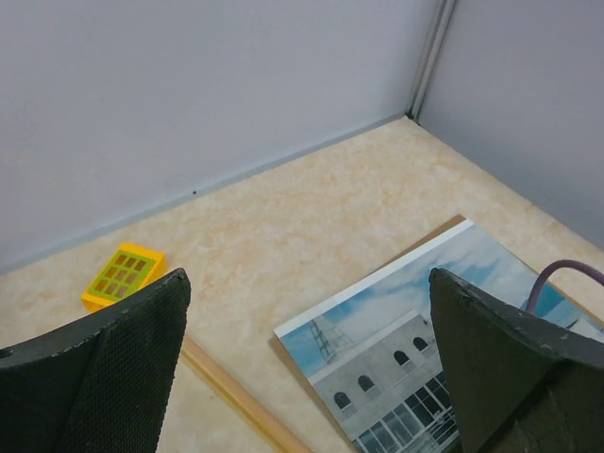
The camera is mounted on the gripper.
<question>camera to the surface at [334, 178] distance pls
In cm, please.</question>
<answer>Approximately 74.7 centimeters.</answer>
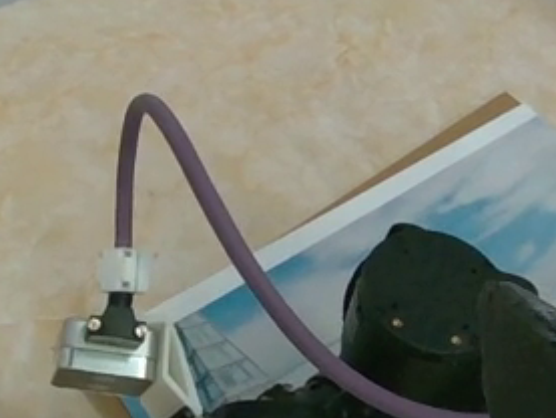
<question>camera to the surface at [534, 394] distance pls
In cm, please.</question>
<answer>Approximately 12.3 centimeters.</answer>
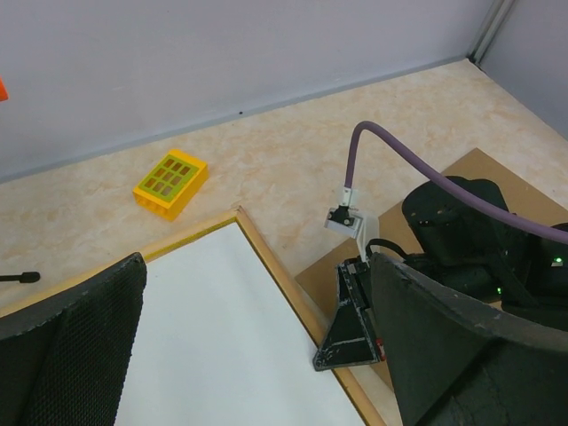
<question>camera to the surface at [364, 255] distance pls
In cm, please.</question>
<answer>Approximately 38.6 centimeters.</answer>
